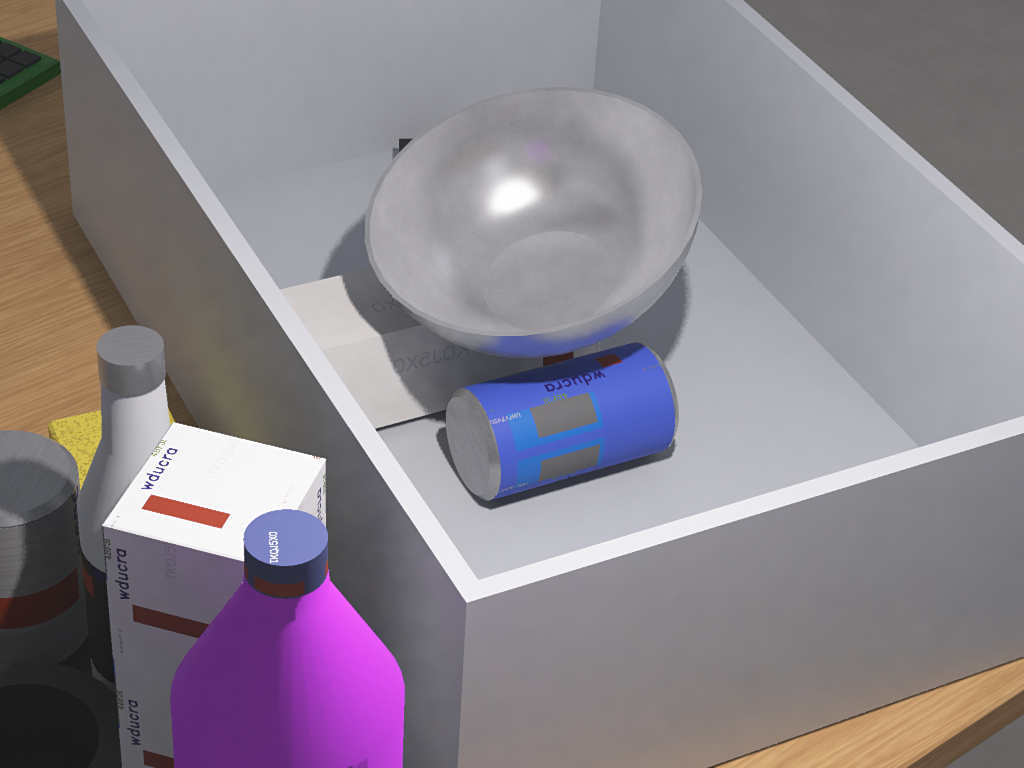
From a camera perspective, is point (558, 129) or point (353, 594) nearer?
point (353, 594)

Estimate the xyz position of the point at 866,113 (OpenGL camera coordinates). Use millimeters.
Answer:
(210, 160, -1304)

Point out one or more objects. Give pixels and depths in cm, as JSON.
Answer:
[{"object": "can", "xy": [561, 420], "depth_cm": 123.9}]

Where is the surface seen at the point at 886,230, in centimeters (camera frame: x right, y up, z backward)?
(22.1, 9.1, -130.1)

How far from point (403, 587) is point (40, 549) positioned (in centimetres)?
19.3

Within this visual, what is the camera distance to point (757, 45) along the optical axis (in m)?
1.38

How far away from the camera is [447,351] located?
1298mm

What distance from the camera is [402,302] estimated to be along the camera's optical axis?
1.22 meters

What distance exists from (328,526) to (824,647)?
0.26m

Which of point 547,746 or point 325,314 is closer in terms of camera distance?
point 547,746

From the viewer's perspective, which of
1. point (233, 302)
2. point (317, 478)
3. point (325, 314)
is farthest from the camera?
point (325, 314)

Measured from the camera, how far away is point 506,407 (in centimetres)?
123.2

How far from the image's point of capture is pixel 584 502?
1.27m

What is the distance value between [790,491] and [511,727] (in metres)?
0.17

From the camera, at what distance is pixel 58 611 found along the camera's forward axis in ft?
3.69

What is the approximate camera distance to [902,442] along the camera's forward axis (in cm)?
132.8

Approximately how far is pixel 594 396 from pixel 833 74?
6.926ft

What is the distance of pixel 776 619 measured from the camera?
107.1 cm
